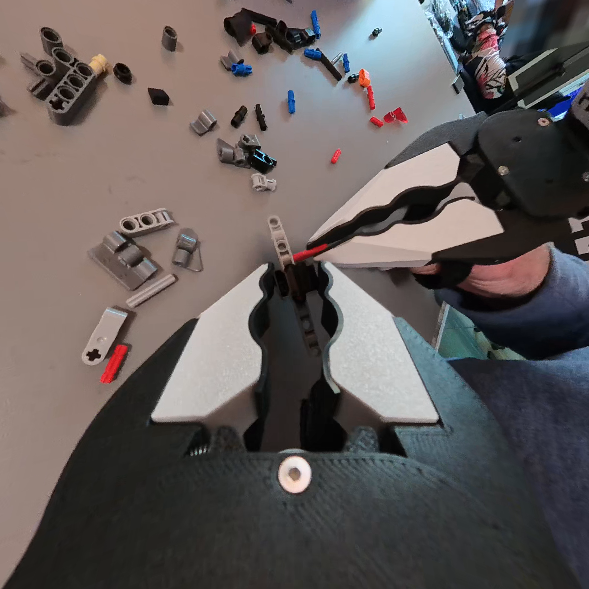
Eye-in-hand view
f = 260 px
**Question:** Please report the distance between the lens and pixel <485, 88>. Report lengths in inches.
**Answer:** The z-distance from the camera to pixel <485, 88> is 51.3 in.

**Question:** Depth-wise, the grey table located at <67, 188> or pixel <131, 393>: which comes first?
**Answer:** Out of the grey table located at <67, 188> and pixel <131, 393>, closest to the camera is pixel <131, 393>.

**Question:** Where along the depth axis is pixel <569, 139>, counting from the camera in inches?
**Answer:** From the lens, pixel <569, 139> is about 5.7 in away.

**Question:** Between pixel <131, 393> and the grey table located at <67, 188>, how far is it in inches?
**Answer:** Going straight from the grey table located at <67, 188> to pixel <131, 393> covers 4.0 in.

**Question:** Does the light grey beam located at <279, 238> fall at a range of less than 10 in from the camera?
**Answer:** Yes

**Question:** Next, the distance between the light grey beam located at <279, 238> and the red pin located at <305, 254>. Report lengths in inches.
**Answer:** The real-world distance between the light grey beam located at <279, 238> and the red pin located at <305, 254> is approximately 0.7 in.

